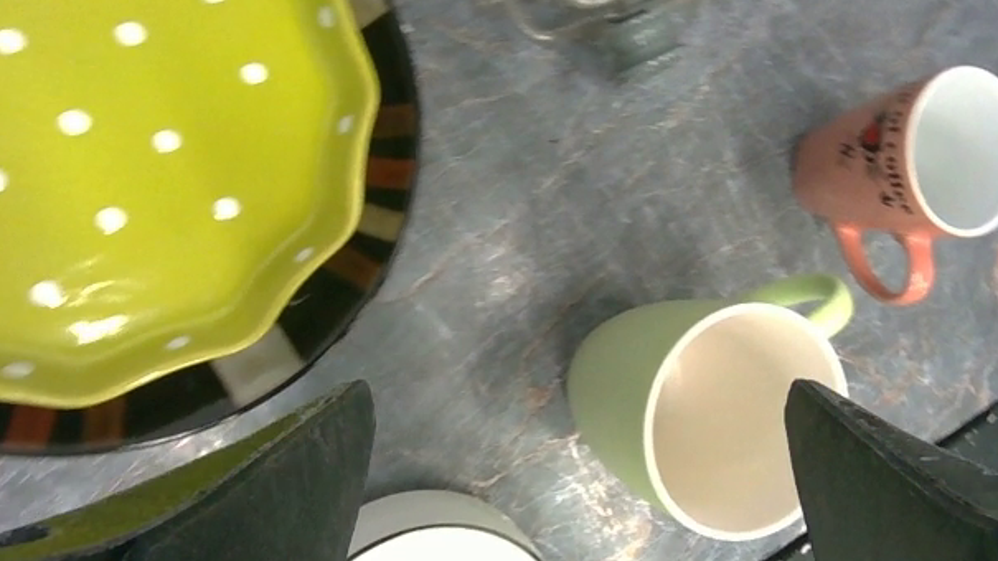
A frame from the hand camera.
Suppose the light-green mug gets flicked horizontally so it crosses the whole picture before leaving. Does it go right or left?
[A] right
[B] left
B
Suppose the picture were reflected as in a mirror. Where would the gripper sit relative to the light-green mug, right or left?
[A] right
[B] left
A
